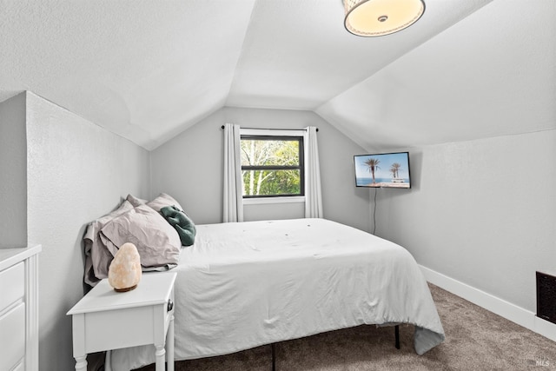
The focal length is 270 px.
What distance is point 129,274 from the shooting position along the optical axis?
1.27 meters

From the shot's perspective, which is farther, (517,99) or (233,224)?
(233,224)

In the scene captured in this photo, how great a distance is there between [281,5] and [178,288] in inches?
73.2

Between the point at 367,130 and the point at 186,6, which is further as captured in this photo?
the point at 367,130

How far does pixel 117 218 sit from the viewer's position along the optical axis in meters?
1.66

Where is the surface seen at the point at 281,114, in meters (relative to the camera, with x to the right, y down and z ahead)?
(0.05, -1.07, 4.09)

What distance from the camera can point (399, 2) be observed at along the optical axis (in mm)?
1368

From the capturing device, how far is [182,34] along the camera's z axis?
1.46m

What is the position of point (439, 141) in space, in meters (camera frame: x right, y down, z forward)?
(1.82, -0.50, 3.07)

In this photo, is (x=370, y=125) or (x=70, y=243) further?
(x=370, y=125)

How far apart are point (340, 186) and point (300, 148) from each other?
0.88 metres

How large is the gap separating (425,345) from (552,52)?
2055mm

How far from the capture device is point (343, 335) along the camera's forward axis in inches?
85.7

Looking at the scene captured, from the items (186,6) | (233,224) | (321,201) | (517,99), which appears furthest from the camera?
(321,201)

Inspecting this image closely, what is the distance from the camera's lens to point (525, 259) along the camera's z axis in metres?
2.30

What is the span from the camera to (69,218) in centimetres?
134

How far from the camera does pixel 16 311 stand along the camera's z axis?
0.98 meters

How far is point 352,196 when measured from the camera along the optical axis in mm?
4371

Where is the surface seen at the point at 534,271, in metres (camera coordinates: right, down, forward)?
(2.11, 0.71, 2.23)

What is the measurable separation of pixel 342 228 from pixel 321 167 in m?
1.61

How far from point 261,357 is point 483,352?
62.5 inches

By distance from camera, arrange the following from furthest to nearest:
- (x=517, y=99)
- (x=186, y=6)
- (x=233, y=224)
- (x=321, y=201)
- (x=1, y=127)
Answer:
(x=321, y=201) → (x=233, y=224) → (x=517, y=99) → (x=186, y=6) → (x=1, y=127)

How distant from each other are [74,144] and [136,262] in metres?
0.71
